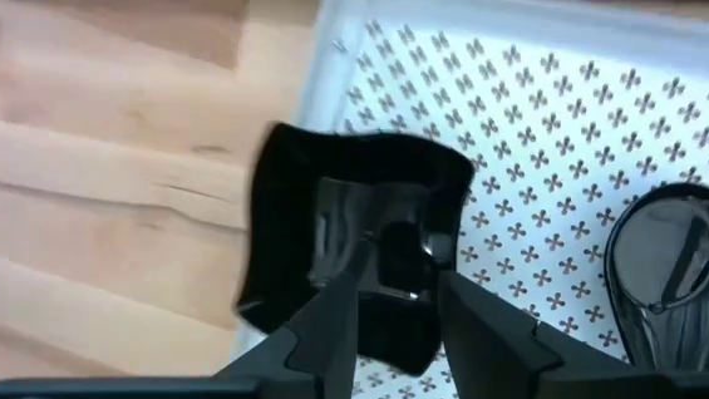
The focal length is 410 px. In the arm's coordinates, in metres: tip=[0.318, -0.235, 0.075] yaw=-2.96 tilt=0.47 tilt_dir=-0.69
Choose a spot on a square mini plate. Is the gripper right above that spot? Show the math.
Square mini plate: at (359, 256)
Where the gripper would land: (446, 263)
Gap right in the image ~ -0.037 m
Gap up in the image ~ 0.004 m
Image right, in the arm's axes = (cos(yaw), sin(yaw)) = (cos(-2.96), sin(-2.96)) = (-0.984, -0.181)
Image up, in the arm's axes = (-sin(yaw), cos(yaw)) = (0.181, -0.984)
Move = gap right * image right + gap up * image up = -0.037 * (-0.984, -0.181) + 0.004 * (0.181, -0.984) = (0.037, 0.003) m
Target = tip + move = (0.318, -0.235) + (0.037, 0.003) = (0.355, -0.232) m
Distance to move = sqrt(0.037**2 + 0.003**2) = 0.037 m
Lined up (within 0.02 m)? 0.037 >= 0.02, so no
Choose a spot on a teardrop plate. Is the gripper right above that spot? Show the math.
Teardrop plate: at (674, 271)
Where the gripper would land: (446, 263)
Gap right in the image ~ 0.085 m
Gap up in the image ~ 0.000 m
Image right, in the arm's axes = (cos(yaw), sin(yaw)) = (cos(-2.96), sin(-2.96)) = (-0.984, -0.181)
Image up, in the arm's axes = (-sin(yaw), cos(yaw)) = (0.181, -0.984)
Move = gap right * image right + gap up * image up = 0.085 * (-0.984, -0.181) + 0.000 * (0.181, -0.984) = (-0.084, -0.015) m
Target = tip + move = (0.318, -0.235) + (-0.084, -0.015) = (0.234, -0.250) m
Distance to move = sqrt((-0.084)**2 + (-0.015)**2) = 0.085 m
Lined up (within 0.02 m)? 0.085 >= 0.02, so no
